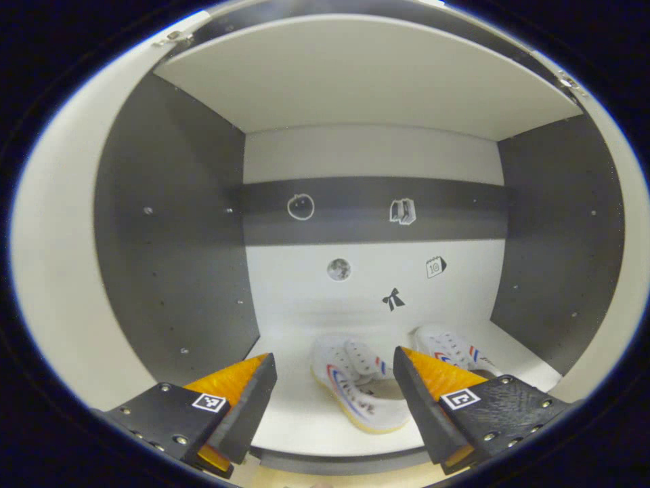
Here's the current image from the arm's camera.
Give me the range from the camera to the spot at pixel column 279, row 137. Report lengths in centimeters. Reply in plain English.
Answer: In this image, the depth of the spot at pixel column 279, row 137 is roughly 34.2 centimeters.
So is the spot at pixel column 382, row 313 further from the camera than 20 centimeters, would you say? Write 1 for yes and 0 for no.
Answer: 1
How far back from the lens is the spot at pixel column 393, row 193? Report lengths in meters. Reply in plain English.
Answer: The spot at pixel column 393, row 193 appears at a camera distance of 0.348 meters.
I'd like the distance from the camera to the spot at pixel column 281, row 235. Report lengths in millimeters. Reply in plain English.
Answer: The range from the camera to the spot at pixel column 281, row 235 is 372 millimeters.
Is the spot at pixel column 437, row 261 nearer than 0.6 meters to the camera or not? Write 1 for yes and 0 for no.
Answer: 1
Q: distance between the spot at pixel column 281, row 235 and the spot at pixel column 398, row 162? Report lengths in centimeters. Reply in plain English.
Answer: In the real scene, the spot at pixel column 281, row 235 and the spot at pixel column 398, row 162 are separated by 25.3 centimeters, point to point.
